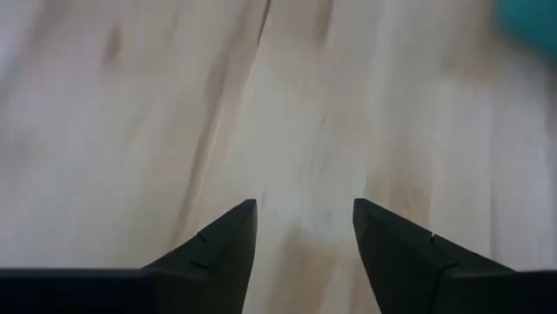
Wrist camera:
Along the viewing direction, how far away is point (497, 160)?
approx. 7.7 inches
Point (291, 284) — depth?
approx. 6.0 inches
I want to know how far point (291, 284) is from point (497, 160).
approx. 6.5 inches
